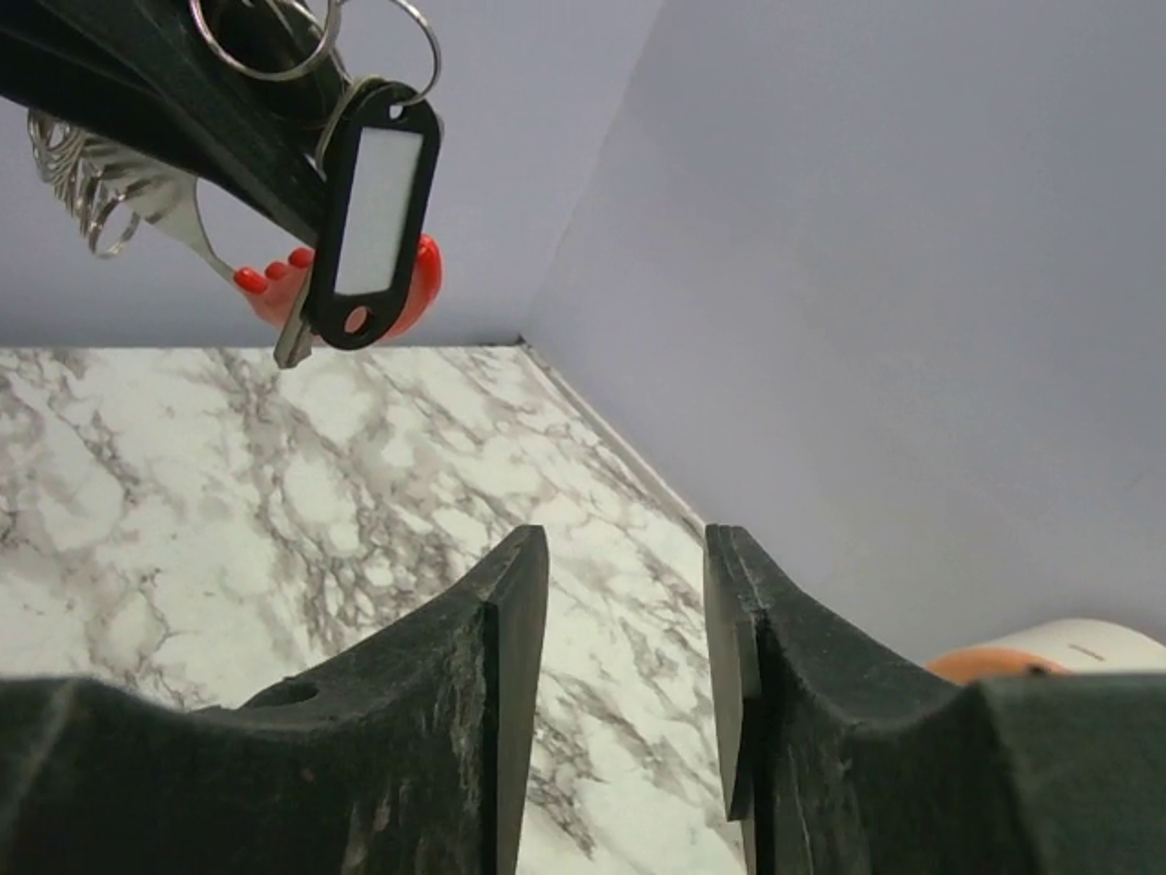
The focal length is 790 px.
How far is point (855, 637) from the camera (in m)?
0.09
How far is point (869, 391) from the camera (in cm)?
72.8
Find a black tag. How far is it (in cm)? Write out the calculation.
Pixel: (387, 137)
Edges: (340, 349), (396, 85)
Apparent span = sqrt((396 - 340)**2 + (349 - 85)**2) = 270 px
True span ~ 4.7 cm
Depth = focal length * true span / apparent span = 790 * 4.7 / 270 = 13.8 cm
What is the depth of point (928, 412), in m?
0.69
